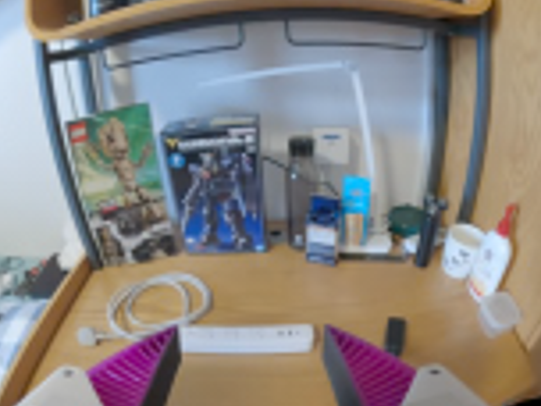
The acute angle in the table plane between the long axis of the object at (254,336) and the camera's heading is 89°.
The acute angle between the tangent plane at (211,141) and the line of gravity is 2°.
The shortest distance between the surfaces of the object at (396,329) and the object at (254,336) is 11.8 cm.
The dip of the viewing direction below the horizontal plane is 27°.
